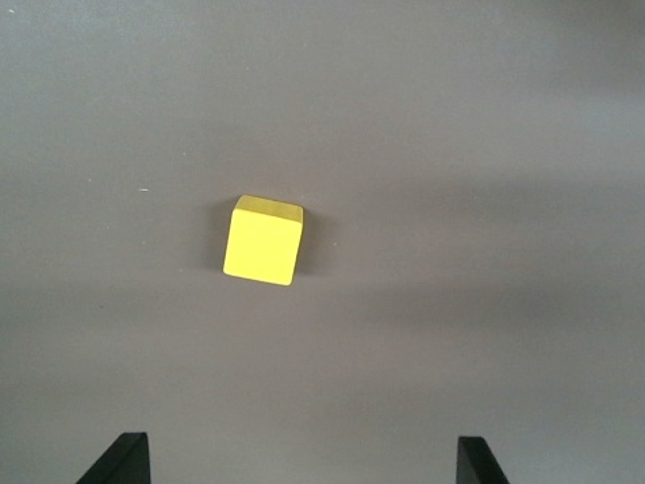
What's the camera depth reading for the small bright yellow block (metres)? approx. 0.37 metres
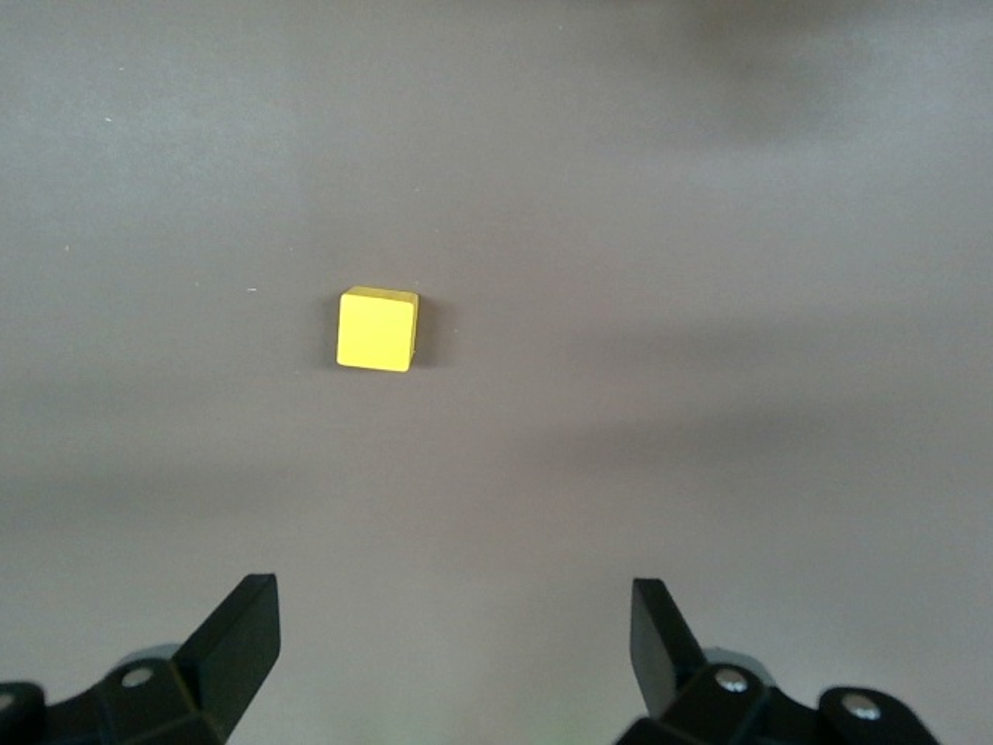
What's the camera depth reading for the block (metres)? approx. 0.41 metres
